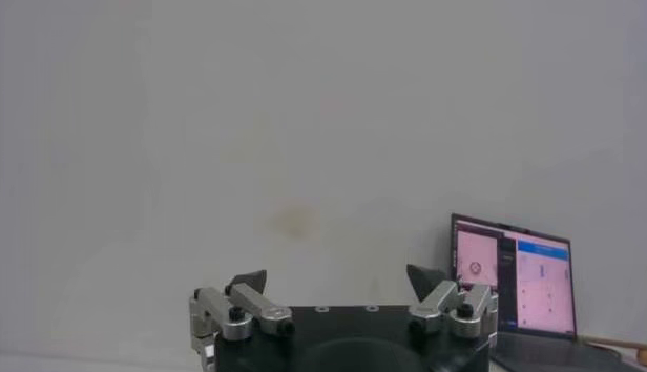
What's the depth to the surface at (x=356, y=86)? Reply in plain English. The distance between the lens and the surface at (x=356, y=86) is 77.4 cm.
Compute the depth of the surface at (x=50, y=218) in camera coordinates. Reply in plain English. The depth of the surface at (x=50, y=218) is 62.9 cm.
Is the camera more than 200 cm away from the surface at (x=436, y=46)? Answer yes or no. No
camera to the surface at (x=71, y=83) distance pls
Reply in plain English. From the viewpoint of this photo, the surface at (x=71, y=83) is 64.6 cm away.
